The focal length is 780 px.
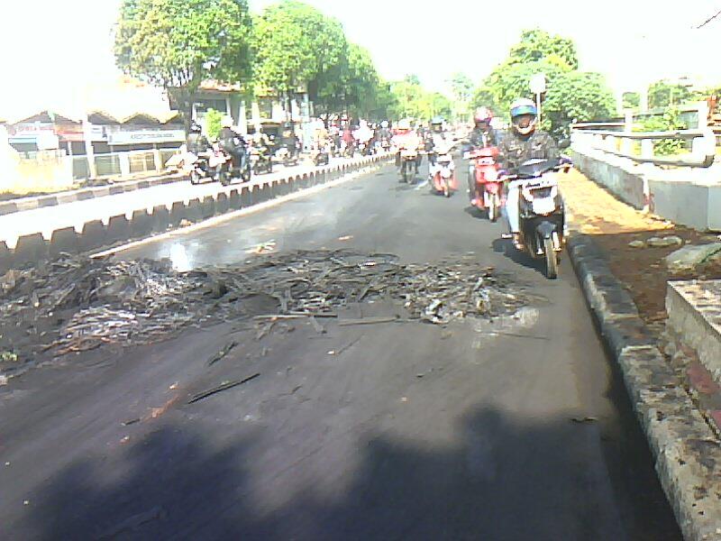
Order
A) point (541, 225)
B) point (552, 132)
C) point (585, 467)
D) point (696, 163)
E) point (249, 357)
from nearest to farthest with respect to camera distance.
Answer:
point (585, 467) → point (249, 357) → point (541, 225) → point (696, 163) → point (552, 132)

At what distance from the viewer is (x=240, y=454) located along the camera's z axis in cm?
398

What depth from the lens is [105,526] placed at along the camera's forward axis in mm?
3338

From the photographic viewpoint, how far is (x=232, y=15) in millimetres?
37844

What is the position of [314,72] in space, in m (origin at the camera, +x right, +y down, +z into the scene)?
(-3.39, -14.75, 58.44)

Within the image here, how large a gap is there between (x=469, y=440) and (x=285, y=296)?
3.80 meters

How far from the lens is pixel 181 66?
36906 millimetres

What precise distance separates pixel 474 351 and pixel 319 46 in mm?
57072

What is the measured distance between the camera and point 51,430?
446cm

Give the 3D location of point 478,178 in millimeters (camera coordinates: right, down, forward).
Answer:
(2015, -1583, 13430)

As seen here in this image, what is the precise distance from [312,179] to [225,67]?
52.3 feet

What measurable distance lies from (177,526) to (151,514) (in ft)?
0.56

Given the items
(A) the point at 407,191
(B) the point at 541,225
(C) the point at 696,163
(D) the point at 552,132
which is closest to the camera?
(B) the point at 541,225

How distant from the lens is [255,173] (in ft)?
109

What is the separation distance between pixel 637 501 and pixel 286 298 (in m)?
4.62

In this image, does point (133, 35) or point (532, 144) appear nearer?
point (532, 144)

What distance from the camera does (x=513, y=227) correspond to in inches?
340

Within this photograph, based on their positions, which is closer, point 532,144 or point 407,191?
point 532,144

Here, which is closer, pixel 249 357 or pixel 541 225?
pixel 249 357

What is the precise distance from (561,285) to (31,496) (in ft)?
18.3

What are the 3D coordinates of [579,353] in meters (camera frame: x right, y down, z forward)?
(1.56, 0.59, 5.57)

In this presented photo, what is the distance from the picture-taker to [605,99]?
3195 centimetres

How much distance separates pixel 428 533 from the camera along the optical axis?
318cm
